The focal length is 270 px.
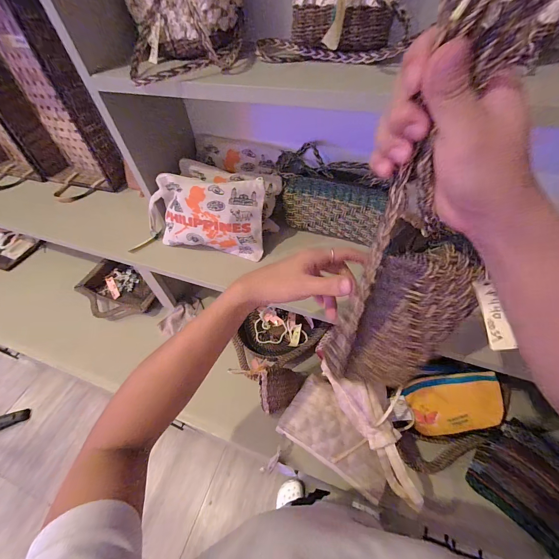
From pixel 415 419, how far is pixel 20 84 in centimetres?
112.0

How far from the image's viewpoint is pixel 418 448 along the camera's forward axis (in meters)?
0.497

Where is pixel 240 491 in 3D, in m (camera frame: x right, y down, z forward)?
(-0.186, 1.005, 1.277)

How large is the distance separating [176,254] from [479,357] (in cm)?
83.7

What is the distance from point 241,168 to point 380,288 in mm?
446

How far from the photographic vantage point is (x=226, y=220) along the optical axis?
0.489m

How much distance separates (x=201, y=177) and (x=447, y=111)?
47.9cm

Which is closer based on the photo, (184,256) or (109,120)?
(109,120)

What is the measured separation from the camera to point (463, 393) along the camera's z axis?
429mm

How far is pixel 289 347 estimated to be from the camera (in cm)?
61.8

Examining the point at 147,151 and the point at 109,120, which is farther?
the point at 147,151

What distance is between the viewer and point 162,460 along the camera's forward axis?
1348 mm

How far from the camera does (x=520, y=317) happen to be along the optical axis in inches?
8.06

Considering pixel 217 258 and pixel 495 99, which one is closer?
pixel 495 99

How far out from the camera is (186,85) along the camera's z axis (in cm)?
33.6

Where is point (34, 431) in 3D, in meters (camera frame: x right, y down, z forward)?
(-1.422, 0.883, 1.564)

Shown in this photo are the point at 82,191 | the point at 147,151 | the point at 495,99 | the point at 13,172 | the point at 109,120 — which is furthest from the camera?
the point at 13,172

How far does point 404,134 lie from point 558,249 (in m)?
0.121

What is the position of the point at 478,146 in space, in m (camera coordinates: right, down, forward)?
(0.106, -0.071, 0.144)

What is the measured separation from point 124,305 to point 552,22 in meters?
0.889

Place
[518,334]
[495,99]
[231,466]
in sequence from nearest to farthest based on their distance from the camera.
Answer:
[495,99], [518,334], [231,466]

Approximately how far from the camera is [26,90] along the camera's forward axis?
0.648 m

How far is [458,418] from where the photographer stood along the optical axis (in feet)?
1.430
